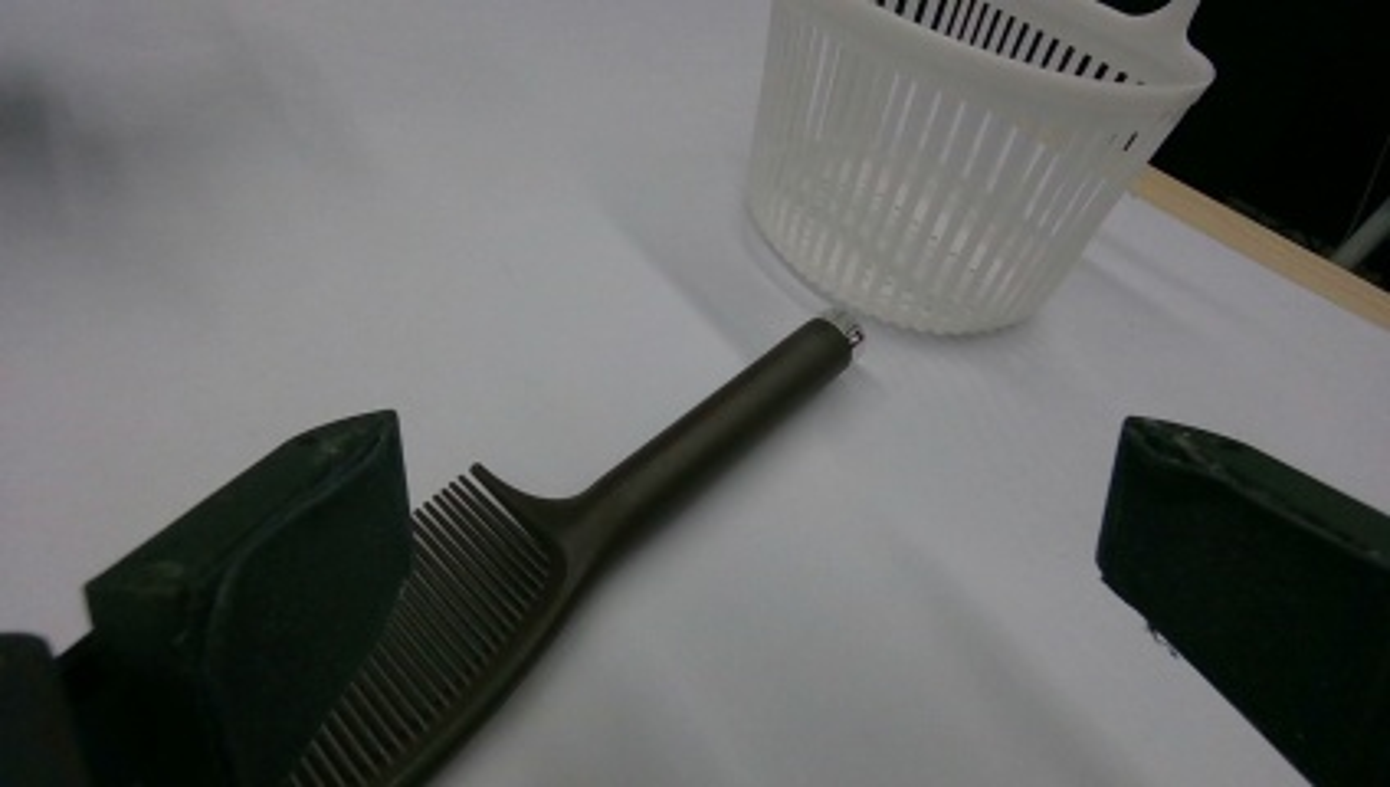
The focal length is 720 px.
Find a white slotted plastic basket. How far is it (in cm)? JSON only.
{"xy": [965, 168], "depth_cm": 20.0}
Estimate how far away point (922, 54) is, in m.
0.186
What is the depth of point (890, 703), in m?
0.158
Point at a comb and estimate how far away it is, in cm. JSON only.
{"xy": [542, 559], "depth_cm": 16.1}
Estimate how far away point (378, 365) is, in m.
0.210
